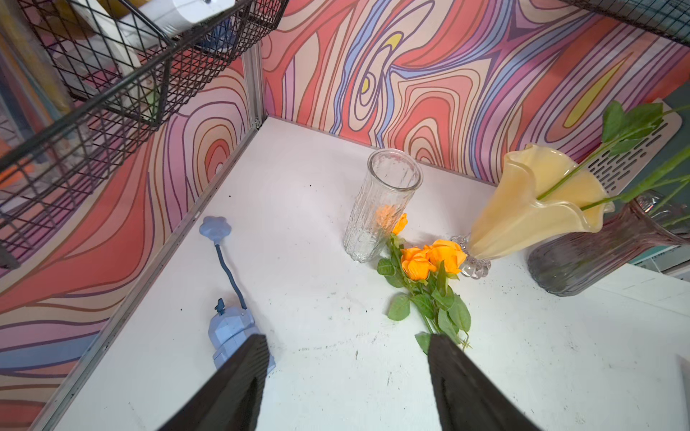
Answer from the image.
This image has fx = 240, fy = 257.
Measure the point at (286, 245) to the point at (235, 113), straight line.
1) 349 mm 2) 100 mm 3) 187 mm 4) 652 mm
1)
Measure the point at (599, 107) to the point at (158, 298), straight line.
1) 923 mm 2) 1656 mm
1)
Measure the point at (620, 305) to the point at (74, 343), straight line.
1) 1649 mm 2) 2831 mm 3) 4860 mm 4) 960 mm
4)
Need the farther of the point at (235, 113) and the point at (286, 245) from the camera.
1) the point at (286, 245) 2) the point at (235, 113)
2)
